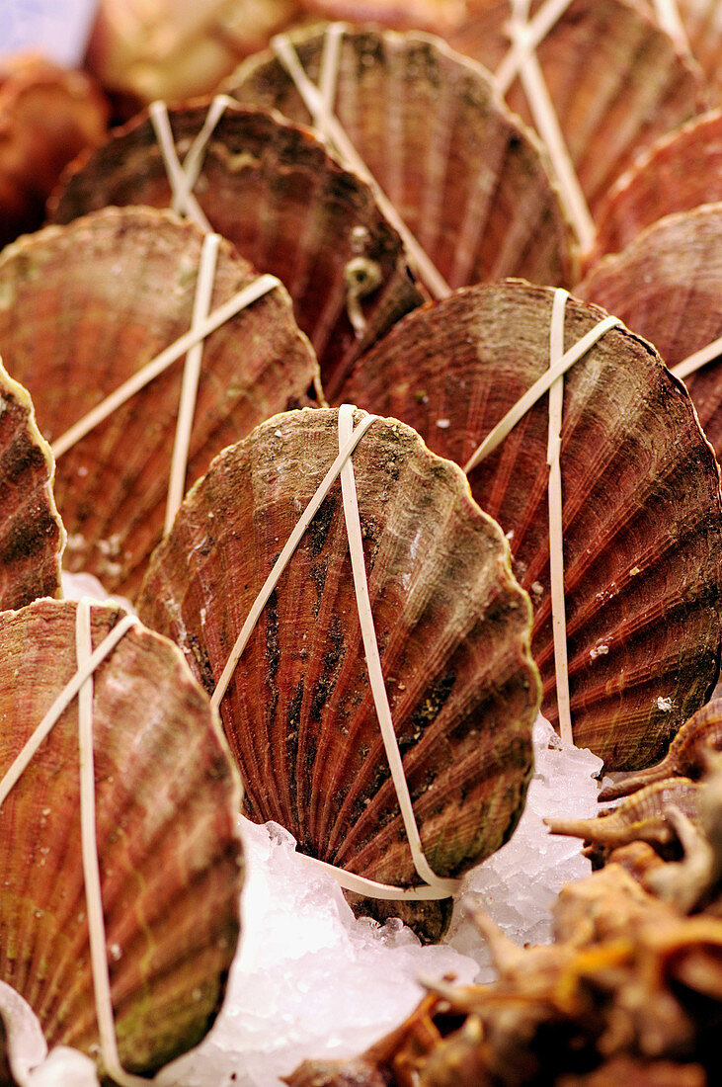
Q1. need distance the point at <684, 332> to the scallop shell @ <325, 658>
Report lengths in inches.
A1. 5.0 in

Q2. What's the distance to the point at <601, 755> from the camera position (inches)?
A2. 11.8 in

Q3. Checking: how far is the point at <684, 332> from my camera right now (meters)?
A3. 0.322 m

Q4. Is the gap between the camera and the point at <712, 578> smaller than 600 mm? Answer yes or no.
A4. yes

